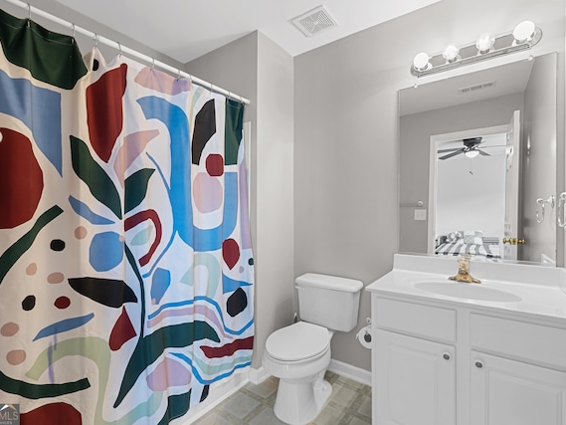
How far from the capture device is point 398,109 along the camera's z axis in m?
1.88

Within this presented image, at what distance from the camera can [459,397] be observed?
4.08ft

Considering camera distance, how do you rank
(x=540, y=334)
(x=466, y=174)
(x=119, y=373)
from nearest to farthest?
1. (x=540, y=334)
2. (x=119, y=373)
3. (x=466, y=174)

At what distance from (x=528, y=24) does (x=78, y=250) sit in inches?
95.3

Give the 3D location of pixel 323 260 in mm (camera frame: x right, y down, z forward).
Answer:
(311, 369, 2216)

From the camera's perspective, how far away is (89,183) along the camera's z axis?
1.27 metres

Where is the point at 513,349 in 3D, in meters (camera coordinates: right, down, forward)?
(0.89, 0.53, 1.14)

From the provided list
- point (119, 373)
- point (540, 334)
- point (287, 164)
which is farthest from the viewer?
point (287, 164)

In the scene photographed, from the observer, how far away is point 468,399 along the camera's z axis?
4.02ft

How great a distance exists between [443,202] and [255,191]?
48.0 inches

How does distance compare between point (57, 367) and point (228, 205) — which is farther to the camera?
point (228, 205)

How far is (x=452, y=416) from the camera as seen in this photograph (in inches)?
49.2

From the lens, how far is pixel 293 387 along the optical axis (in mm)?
1679

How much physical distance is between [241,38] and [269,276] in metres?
1.77

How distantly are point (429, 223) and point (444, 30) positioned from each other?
45.9 inches

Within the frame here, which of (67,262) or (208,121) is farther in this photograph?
(208,121)

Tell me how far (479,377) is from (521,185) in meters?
1.03

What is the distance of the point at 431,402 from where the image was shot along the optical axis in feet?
4.27

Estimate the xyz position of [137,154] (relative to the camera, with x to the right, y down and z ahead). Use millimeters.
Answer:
(-756, -299, 1460)

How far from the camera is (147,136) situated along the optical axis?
1502 mm

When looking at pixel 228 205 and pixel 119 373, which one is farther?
pixel 228 205

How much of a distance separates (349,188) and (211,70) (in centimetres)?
145

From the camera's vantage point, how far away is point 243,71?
2.09 metres
